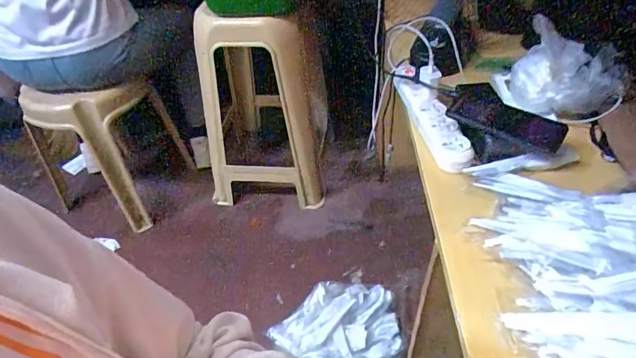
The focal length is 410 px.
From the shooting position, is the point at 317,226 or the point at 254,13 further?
the point at 317,226

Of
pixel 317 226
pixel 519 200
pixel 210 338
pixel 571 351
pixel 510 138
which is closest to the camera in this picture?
pixel 210 338

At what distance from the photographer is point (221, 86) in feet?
3.901

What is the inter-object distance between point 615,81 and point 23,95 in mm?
1293

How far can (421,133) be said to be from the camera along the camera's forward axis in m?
0.645

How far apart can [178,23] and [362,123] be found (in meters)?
0.593

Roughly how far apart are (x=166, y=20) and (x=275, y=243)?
72.4 centimetres

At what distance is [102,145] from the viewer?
109.8 cm

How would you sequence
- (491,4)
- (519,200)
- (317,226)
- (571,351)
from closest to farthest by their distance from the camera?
(571,351) < (519,200) < (491,4) < (317,226)

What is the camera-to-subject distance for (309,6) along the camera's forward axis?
92.2cm

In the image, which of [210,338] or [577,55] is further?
[577,55]

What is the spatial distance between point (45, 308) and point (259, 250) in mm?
1145

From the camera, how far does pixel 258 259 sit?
50.65 inches

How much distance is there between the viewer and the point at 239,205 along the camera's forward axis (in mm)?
1335

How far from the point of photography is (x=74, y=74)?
1017 mm

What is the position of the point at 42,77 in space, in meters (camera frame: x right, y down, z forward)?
(-0.690, -0.255, 1.021)

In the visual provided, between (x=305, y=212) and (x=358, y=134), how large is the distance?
295mm

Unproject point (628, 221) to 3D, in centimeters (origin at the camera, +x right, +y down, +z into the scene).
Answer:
(32.1, 4.4, 42.1)

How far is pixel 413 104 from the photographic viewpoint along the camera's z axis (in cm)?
69.5

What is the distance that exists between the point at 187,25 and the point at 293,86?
0.329 metres

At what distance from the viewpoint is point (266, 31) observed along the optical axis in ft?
3.119

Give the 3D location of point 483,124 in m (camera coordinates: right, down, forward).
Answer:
(0.250, -0.081, 0.613)

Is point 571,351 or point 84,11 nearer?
point 571,351
